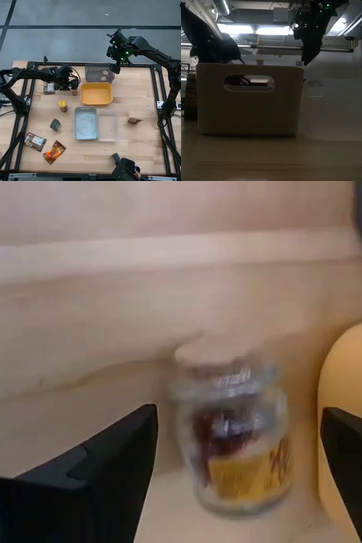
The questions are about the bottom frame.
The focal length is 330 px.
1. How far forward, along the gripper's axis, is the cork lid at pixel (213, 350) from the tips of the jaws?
about 10 mm
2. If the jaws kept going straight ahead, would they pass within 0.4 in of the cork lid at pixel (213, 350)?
no
